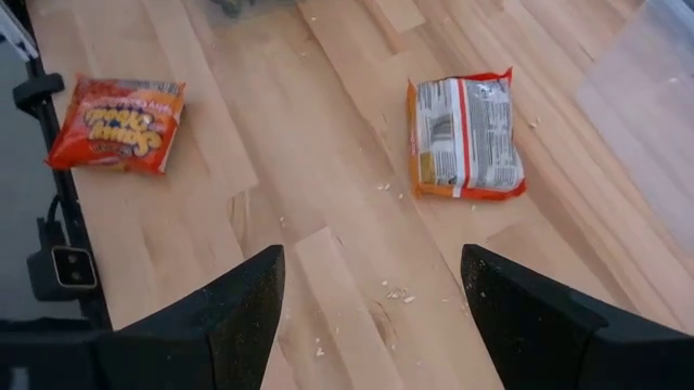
From the image, the width of the orange packet located at (x=466, y=166) is estimated at one hundred three millimetres.
